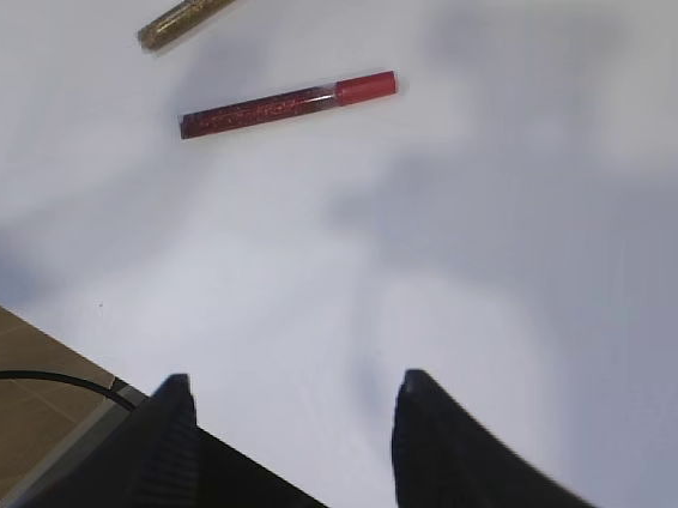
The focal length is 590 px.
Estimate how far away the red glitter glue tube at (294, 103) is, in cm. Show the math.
Physical size ≈ 13.1 cm
Edge pixels: (179, 128), (395, 82)
Size in pixels = √((395 − 179)² + (128 − 82)²) = 221 px
Distance = focal length × physical size / size in pixels = 590 × 13.1 / 221 = 35.0 cm
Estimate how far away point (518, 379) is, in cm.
31.2
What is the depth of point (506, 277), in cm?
31.6
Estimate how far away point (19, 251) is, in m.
0.39
